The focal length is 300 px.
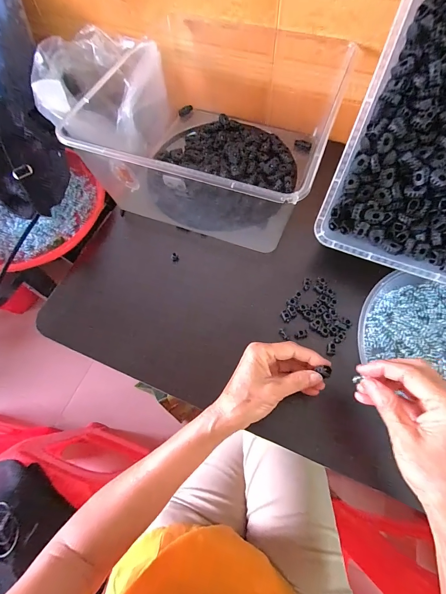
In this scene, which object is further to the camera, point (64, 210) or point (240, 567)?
point (64, 210)

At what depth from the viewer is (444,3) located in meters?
0.304

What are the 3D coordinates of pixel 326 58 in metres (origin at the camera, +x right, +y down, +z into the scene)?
(0.148, -0.340, 0.421)

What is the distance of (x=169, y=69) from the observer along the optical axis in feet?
1.673

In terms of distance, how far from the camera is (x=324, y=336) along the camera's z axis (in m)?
0.373

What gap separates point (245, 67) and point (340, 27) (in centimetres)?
15.1

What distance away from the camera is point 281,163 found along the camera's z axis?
484mm

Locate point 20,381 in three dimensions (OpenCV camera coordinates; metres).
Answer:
(-0.807, 0.337, 1.183)

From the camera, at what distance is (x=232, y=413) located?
0.952ft

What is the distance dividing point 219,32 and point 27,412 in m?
1.428

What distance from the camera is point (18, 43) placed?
0.523 m

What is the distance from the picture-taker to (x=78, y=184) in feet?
1.637

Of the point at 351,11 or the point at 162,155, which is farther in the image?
the point at 162,155

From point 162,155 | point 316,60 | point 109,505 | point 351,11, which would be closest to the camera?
point 109,505

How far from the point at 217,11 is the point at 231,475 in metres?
0.705

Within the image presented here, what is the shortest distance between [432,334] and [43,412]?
4.780 feet

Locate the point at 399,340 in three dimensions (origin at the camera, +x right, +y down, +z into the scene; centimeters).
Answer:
(21.5, 5.3, 36.2)

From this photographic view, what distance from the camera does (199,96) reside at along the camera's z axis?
1.773 feet

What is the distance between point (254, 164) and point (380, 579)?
43.87 inches

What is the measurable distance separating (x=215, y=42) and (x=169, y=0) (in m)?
0.088

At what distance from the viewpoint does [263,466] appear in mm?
452

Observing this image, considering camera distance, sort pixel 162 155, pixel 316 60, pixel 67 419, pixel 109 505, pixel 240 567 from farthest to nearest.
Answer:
pixel 67 419, pixel 162 155, pixel 316 60, pixel 240 567, pixel 109 505
